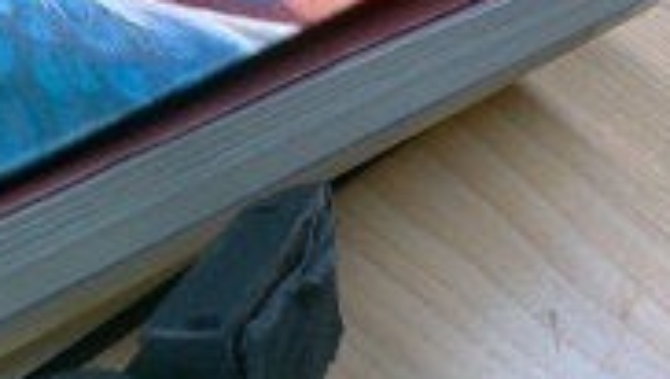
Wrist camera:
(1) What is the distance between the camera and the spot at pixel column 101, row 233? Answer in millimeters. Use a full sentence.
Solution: The spot at pixel column 101, row 233 appears at a camera distance of 114 millimeters.
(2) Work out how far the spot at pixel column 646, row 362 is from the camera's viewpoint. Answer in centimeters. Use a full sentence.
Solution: The spot at pixel column 646, row 362 sits 17.0 centimeters from the camera.
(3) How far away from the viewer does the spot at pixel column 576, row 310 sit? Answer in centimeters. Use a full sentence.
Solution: In this image, the depth of the spot at pixel column 576, row 310 is roughly 17.8 centimeters.
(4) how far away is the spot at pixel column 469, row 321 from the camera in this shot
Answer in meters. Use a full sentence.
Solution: Relative to the camera, the spot at pixel column 469, row 321 sits at a depth of 0.176 meters.
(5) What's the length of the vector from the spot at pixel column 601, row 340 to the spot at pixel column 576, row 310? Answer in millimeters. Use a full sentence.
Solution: A straight line from the spot at pixel column 601, row 340 to the spot at pixel column 576, row 310 would be 9 millimeters long.
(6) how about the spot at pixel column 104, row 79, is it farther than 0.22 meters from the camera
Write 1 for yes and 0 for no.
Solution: 0
